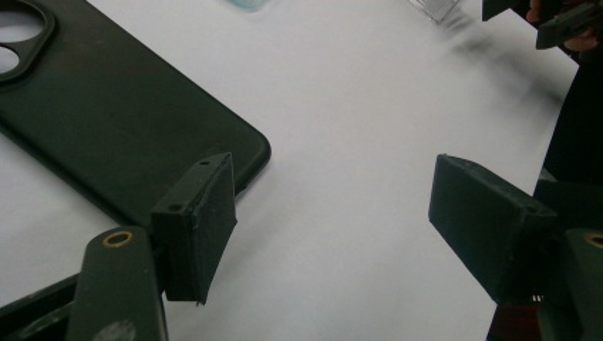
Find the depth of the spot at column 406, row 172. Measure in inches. Approx. 8.2 in
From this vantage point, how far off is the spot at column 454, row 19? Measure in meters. Approx. 0.374 m
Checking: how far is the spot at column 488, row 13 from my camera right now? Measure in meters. Approx. 0.329 m
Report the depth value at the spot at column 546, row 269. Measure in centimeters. Approx. 6.7 cm
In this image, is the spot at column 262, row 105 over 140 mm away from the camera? Yes
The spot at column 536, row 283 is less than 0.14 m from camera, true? Yes
